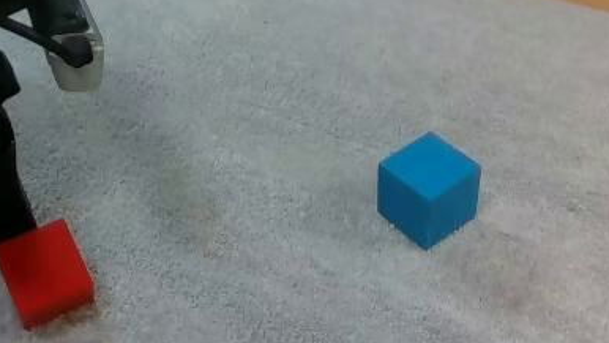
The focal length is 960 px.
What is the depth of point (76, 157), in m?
0.608
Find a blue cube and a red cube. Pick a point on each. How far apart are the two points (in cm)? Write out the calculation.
Blue cube: pixel (428, 190), depth ≈ 51.3 cm
Red cube: pixel (44, 272), depth ≈ 50.5 cm
Offset in the image plane ≈ 20.7 cm
Depth offset = 51.3 - 50.5 = 0.8 cm
Total distance = sqrt(offset in the image plane^2 + depth offset^2) = sqrt(20.7^2 + 0.8^2) = 20.7 cm
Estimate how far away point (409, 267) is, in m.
0.526
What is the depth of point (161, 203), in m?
0.574
